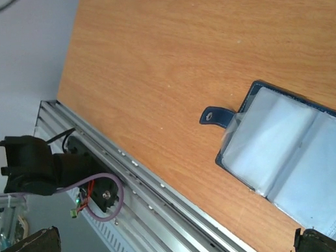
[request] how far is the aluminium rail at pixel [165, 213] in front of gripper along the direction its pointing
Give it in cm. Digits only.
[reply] 21.6
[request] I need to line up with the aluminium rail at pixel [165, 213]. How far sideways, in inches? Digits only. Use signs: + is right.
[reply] -0.7
